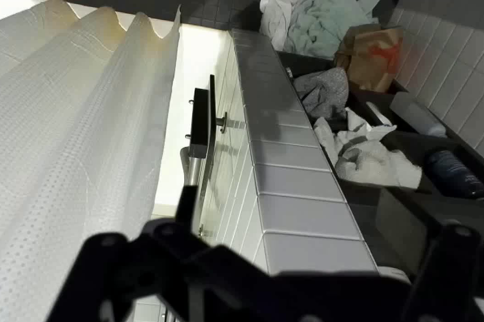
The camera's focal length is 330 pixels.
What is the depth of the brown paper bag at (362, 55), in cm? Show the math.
Physical size ≈ 20.3 cm
Edges: (338, 51), (397, 61)
Size in the image = √((397 - 338)² + (61 - 51)²) = 60 px
Depth = focal length × physical size / size in the image = 330 × 20.3 / 60 = 111.7 cm
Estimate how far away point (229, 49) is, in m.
1.13
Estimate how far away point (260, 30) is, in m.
1.24
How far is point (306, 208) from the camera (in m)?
0.48
